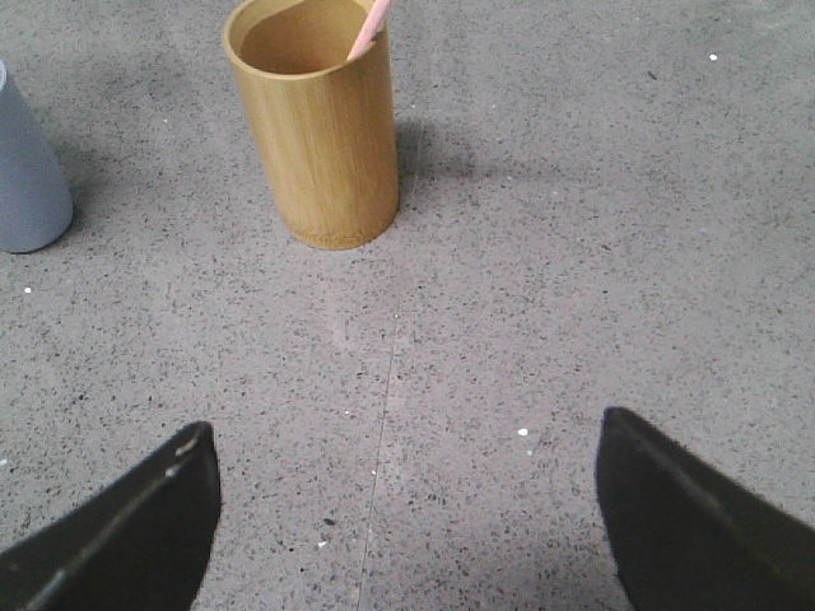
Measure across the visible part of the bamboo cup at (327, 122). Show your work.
True span ≈ 7.3 cm
Edges: (251, 128), (392, 117)
Span in pixels = √((392 − 251)² + (128 − 117)²) = 141 px
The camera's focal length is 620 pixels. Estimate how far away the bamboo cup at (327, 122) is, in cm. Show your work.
Depth = focal length × true span / span in pixels = 620 × 7.3 / 141 = 32.1 cm
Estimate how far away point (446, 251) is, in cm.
38.8
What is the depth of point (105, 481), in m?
0.32
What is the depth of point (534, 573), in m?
0.28
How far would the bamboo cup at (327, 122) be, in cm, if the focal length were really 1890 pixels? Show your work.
Depth = focal length × true span / span in pixels = 1890 × 7.3 / 141 = 97.9 cm
